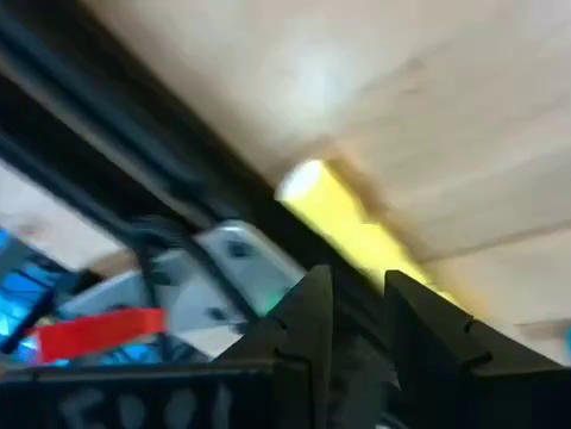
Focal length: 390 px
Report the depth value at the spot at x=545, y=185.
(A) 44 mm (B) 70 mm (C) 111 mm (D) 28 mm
(C) 111 mm
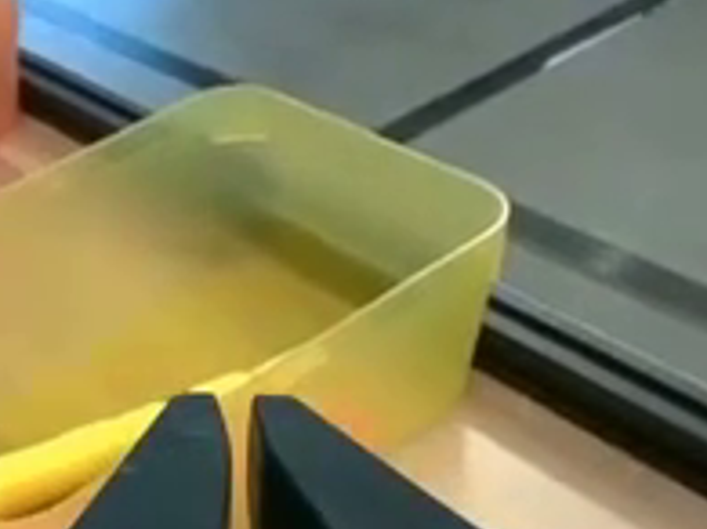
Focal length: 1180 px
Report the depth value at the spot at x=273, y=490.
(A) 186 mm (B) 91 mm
(B) 91 mm
